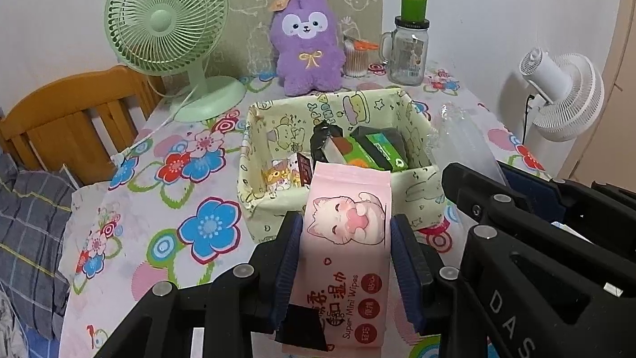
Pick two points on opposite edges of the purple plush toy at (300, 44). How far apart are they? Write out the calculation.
Actual span ≈ 12.4 cm
Opposite edges: (276, 50), (337, 37)
Span in the image = sqrt((337 - 276)^2 + (50 - 37)^2) = 62 px
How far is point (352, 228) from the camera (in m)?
0.116
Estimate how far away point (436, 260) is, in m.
0.080
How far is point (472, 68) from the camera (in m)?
0.732
